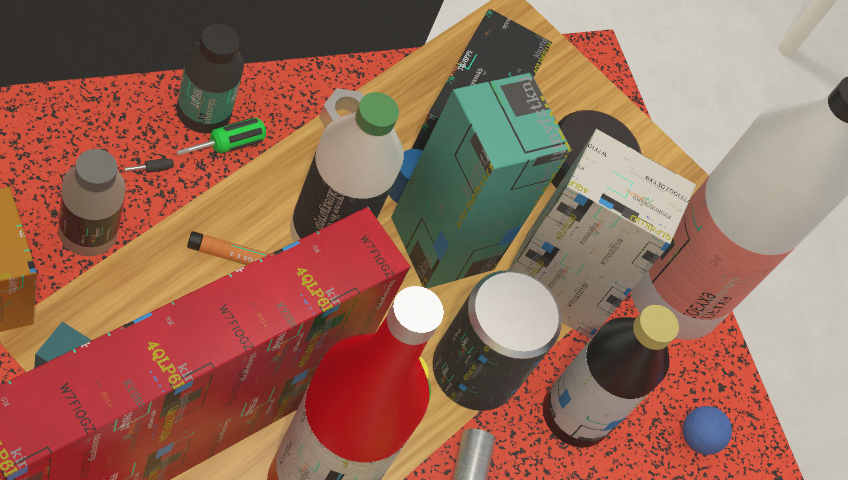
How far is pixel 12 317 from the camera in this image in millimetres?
1064

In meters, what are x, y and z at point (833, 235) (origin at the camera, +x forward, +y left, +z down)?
(2.179, -0.623, -0.007)

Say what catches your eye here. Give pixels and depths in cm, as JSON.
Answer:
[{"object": "ball", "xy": [707, 430], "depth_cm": 115.7}, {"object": "screwdriver", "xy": [233, 136], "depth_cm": 119.3}]

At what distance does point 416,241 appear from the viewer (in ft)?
3.88

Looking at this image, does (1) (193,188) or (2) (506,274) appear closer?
(2) (506,274)

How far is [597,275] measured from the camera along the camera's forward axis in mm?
1140

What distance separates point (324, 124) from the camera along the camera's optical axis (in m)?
1.25

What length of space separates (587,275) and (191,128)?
0.35 metres

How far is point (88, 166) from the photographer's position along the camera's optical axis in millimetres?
1056

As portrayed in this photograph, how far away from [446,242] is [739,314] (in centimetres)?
103.2

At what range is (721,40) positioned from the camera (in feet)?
7.60

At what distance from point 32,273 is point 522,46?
47.0 centimetres

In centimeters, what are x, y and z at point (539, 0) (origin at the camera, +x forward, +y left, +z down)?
(225.5, -18.2, -37.7)

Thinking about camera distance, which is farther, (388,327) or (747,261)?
(747,261)

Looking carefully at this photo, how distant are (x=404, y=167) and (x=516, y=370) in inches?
8.49

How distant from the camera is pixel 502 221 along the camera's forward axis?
3.707ft

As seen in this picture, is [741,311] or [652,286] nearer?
[652,286]

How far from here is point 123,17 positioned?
1.63 metres
